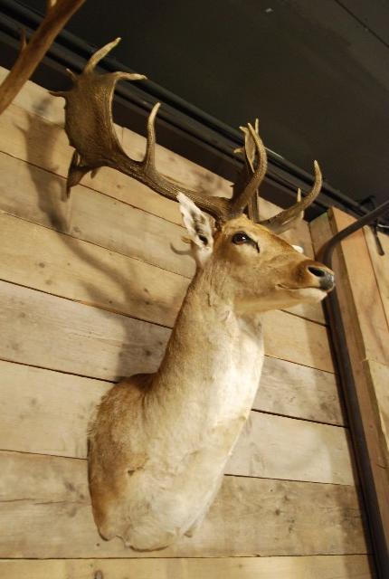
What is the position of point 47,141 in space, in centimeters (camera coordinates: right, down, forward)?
(-56, -56, 174)

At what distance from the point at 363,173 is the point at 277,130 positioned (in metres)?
0.65

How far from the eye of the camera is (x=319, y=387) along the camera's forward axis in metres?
2.02

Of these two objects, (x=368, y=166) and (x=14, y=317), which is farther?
(x=368, y=166)

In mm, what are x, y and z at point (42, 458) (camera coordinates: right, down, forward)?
(-412, 459, 1251)

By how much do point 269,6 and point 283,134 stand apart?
0.65 metres

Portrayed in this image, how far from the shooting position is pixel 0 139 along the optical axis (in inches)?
63.8

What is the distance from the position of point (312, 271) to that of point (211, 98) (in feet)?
4.49

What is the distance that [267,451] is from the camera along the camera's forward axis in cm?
170

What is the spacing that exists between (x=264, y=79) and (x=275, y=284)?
4.43 ft

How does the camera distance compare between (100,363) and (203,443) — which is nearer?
(203,443)

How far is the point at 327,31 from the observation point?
2.03m

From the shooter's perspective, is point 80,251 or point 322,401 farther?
point 322,401

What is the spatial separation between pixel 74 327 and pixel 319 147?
1.75 meters

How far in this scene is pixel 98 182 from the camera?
1803mm

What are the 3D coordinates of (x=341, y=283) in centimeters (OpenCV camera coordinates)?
(74, -3, 232)

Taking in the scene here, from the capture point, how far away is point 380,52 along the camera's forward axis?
2127 millimetres

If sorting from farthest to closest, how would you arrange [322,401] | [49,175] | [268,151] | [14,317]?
1. [268,151]
2. [322,401]
3. [49,175]
4. [14,317]

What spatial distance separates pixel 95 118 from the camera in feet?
4.97

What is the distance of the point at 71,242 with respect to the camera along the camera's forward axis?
1609 mm

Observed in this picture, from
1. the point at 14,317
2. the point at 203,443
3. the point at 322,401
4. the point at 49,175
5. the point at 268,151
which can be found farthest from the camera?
the point at 268,151

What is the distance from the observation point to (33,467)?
1229mm

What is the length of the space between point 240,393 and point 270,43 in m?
1.62
